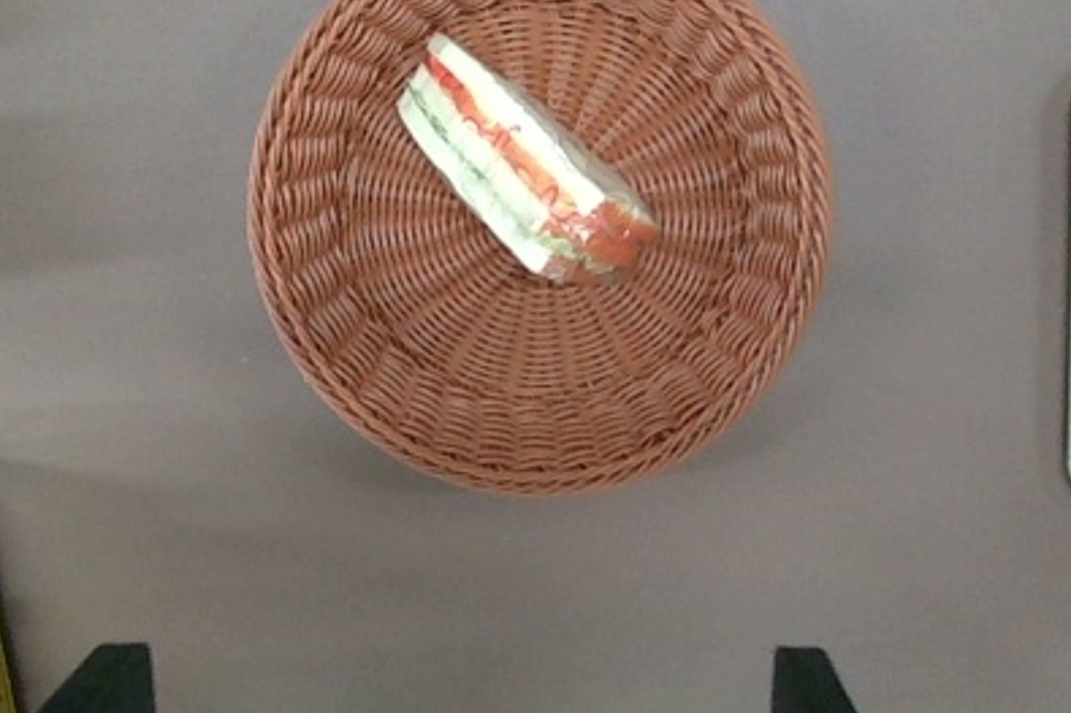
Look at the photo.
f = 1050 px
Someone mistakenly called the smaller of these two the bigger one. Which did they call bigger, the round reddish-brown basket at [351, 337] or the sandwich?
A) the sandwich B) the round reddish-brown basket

A) the sandwich

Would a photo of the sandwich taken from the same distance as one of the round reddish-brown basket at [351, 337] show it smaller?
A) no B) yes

B) yes

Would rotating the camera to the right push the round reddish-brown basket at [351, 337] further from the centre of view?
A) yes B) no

A) yes

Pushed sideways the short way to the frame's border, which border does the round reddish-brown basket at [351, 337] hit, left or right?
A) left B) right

A) left

